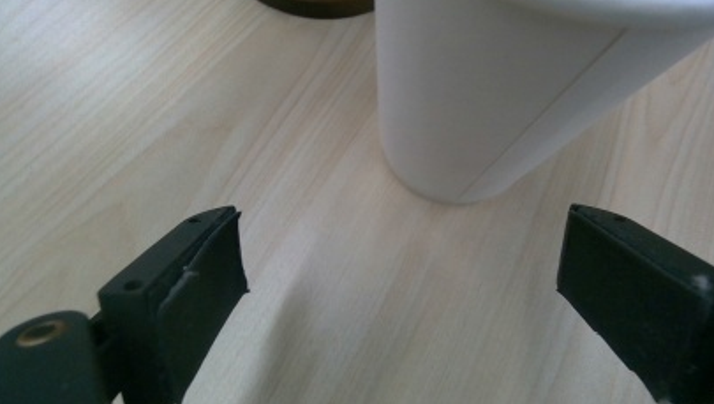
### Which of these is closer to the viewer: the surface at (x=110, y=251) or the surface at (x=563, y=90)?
the surface at (x=563, y=90)

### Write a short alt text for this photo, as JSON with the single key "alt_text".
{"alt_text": "An open robot gripper above a light wood-grain surface, with a white cup standing ahead of it."}

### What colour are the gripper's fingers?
The gripper's fingers are black.

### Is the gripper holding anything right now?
No, the gripper is open and there is nothing between its fingers.

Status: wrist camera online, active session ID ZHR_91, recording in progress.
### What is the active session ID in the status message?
ZHR_91

